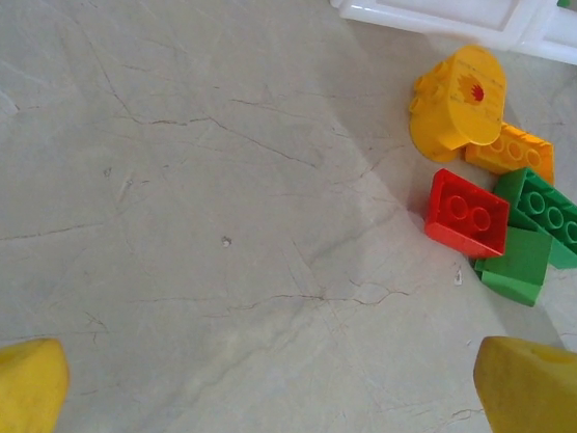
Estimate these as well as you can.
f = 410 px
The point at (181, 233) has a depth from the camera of 18.0 cm.
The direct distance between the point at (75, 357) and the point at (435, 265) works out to 18.5 cm.
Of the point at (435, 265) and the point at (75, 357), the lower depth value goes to the point at (75, 357).
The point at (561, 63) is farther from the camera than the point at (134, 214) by 14.9 cm.
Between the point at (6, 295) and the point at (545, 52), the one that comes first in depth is the point at (6, 295).
